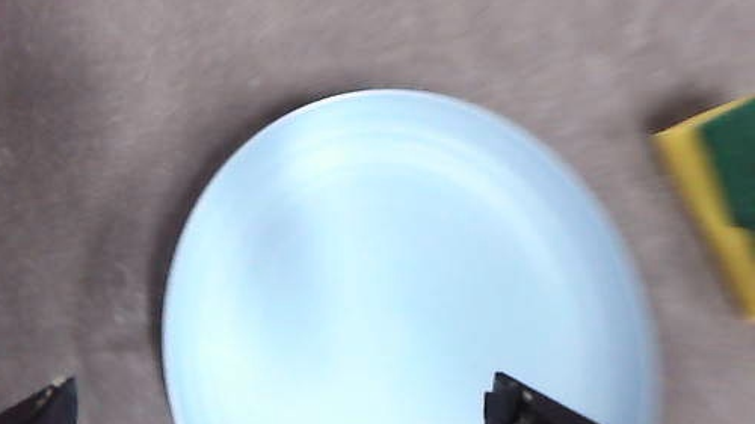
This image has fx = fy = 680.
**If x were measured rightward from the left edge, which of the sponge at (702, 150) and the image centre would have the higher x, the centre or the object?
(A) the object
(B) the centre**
(A)

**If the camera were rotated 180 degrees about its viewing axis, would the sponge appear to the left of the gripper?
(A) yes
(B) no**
(A)

